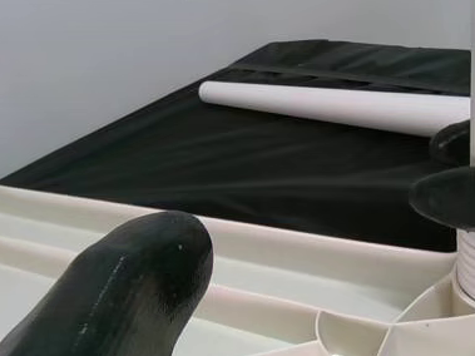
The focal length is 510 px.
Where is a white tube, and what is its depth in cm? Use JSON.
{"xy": [399, 112], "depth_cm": 43.3}
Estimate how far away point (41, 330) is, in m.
0.06
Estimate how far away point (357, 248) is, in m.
0.29
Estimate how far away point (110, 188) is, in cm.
43.6
